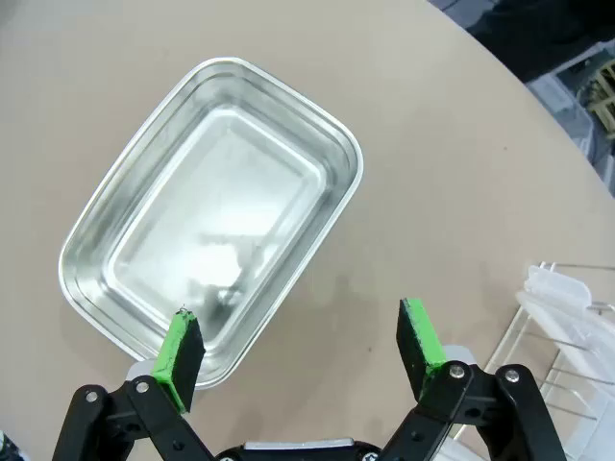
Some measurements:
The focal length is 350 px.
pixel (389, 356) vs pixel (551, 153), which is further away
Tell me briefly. Farther: pixel (551, 153)
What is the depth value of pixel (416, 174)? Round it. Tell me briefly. Depth: 27 cm.
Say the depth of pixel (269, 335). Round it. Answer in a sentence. The camera is 24 cm from pixel (269, 335).
